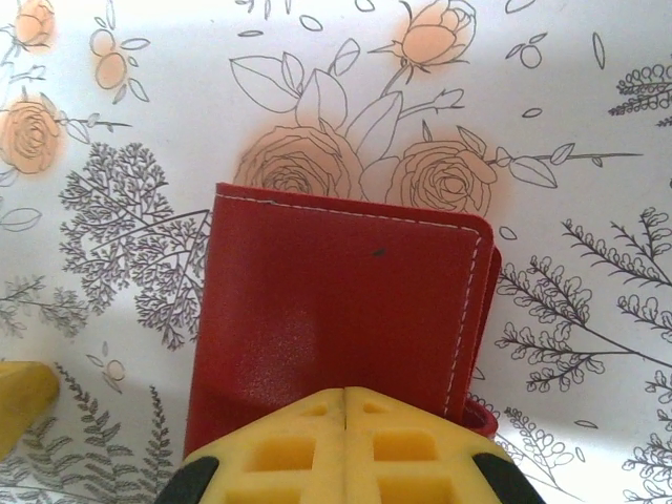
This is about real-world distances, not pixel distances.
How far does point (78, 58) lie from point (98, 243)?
64 millimetres

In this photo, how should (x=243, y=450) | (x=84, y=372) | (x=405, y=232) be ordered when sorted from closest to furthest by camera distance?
(x=243, y=450) → (x=405, y=232) → (x=84, y=372)

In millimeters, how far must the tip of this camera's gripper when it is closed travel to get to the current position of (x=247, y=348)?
29

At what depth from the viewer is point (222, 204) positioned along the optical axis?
4.08 inches

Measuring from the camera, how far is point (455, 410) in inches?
3.68

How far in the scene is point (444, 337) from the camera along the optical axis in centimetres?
9.2

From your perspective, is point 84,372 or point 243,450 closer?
point 243,450

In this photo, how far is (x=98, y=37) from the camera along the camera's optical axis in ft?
0.447

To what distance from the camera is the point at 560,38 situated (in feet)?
0.318

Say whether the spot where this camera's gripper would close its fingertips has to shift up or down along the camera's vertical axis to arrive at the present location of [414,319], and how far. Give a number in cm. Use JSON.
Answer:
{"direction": "up", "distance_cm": 2.0}

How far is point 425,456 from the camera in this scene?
0.234 ft

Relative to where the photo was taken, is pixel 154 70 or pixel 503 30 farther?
pixel 154 70

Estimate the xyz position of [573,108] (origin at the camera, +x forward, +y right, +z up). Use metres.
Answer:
(0.097, 0.056, 0.034)

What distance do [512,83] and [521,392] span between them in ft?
0.255

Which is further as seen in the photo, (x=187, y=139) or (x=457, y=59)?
(x=187, y=139)

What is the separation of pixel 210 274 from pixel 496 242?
0.243ft

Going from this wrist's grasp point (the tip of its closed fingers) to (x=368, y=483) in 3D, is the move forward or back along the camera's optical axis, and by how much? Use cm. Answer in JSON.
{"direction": "back", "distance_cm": 3.7}

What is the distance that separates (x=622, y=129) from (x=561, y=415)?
0.071 metres

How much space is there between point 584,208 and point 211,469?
0.316 ft

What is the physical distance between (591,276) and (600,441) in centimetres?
4.1

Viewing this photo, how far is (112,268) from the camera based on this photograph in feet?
0.461

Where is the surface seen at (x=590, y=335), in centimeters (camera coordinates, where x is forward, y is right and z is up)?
(9.9, 6.1, -2.0)

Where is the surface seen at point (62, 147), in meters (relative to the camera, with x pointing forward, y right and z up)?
(0.144, -0.098, 0.037)

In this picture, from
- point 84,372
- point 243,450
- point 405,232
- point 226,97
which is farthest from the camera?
point 84,372

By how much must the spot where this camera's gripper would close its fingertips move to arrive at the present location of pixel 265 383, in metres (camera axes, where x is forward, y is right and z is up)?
(0.012, -0.020, 0.002)

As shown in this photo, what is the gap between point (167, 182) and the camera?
0.132 metres

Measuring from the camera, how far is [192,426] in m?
0.112
